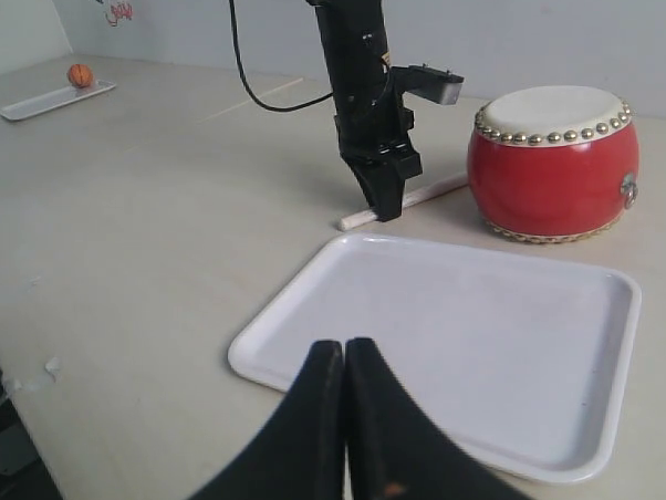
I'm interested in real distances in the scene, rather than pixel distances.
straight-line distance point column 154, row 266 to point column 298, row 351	222 millimeters
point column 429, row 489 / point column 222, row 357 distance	377 millimeters
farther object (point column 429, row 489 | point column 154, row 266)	point column 154, row 266
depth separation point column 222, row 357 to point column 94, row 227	238 millimeters
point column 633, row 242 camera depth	461 millimeters
